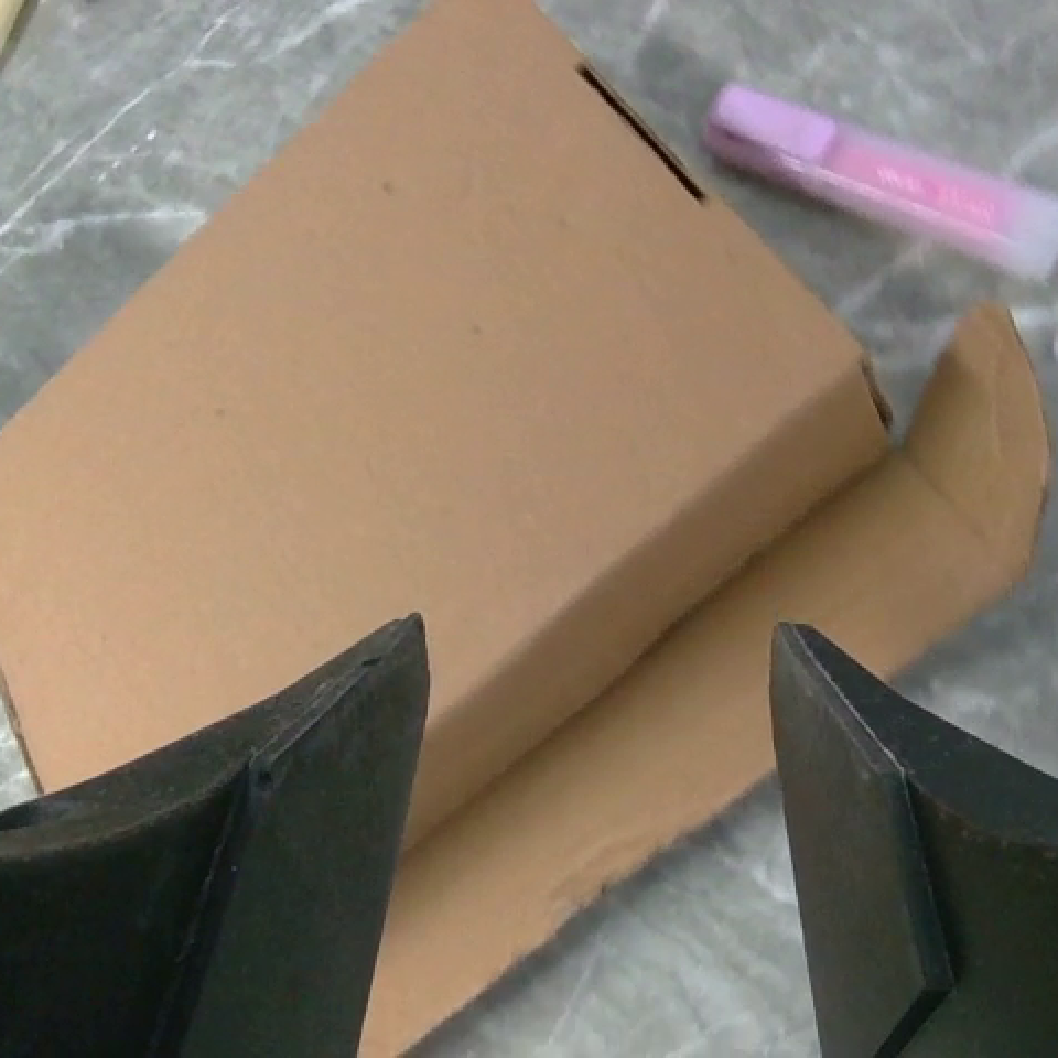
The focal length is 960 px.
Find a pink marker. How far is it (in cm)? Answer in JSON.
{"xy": [926, 197], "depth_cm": 27.4}
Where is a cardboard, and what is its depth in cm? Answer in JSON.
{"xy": [472, 395], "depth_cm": 25.5}
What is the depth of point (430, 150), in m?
0.276
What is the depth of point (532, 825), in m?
0.276
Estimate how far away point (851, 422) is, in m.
0.241
